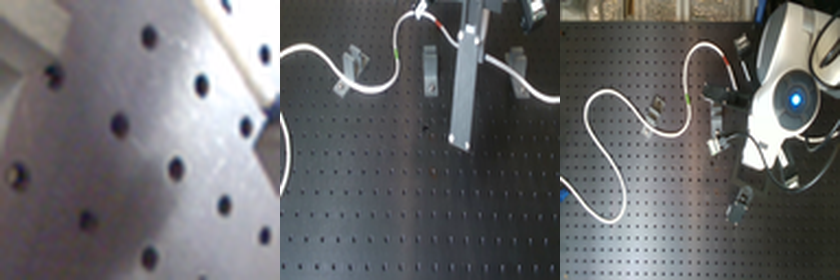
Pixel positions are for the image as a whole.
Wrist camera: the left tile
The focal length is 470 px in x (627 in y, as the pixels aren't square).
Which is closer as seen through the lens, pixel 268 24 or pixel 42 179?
pixel 42 179

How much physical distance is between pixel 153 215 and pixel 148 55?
0.040 meters

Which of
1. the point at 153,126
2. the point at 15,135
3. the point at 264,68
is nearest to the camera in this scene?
the point at 15,135

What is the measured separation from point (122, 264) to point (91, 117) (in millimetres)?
37

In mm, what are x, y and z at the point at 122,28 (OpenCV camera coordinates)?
(-6, -27, 148)

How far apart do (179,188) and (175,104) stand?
0.022 metres

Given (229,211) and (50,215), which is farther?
(229,211)

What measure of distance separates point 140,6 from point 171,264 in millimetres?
66

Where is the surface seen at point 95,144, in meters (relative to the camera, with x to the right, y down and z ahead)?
(-0.014, 0.001, 0.143)

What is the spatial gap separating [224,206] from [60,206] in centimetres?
6.9

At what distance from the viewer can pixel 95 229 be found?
0.144 metres

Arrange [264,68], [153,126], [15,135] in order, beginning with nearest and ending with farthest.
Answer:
[15,135]
[153,126]
[264,68]

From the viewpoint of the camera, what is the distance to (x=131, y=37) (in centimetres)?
15.0

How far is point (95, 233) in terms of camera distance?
14.3 cm

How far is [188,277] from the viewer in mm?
162

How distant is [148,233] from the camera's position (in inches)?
6.04

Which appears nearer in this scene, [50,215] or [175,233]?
[50,215]

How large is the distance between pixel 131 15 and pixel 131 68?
0.043ft

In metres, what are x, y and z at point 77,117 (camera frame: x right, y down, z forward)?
(-0.019, -0.005, 0.140)

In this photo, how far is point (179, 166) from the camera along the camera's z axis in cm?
16.4

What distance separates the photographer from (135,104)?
151 millimetres

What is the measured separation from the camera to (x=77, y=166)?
0.140 metres

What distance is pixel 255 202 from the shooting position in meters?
0.180
